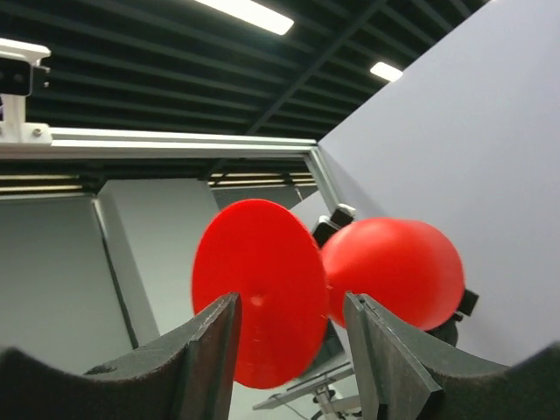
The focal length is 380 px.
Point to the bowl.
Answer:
[394,271]

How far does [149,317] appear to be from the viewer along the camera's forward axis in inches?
77.40

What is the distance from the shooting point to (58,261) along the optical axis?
6.591 feet

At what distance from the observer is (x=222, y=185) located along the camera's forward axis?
9.206 ft

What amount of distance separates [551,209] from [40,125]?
27.36 inches

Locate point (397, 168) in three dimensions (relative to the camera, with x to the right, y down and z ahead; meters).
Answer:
(0.219, -0.077, 0.695)

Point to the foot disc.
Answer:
(260, 289)

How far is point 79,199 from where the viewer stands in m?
2.220

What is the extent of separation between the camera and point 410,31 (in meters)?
2.168

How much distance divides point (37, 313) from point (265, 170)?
1.745 meters

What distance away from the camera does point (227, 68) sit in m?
1.858

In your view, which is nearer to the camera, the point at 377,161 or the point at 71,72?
the point at 377,161

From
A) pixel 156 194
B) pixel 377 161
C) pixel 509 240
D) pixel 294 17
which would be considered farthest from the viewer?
pixel 156 194

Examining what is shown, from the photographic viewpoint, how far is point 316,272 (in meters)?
0.140

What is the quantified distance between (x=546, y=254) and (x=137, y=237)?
194.4cm

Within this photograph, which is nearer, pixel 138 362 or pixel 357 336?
pixel 138 362

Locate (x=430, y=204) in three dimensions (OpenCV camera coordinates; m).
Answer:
(0.269, -0.010, 0.661)

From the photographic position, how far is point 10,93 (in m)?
0.420

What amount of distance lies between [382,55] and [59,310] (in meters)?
2.265
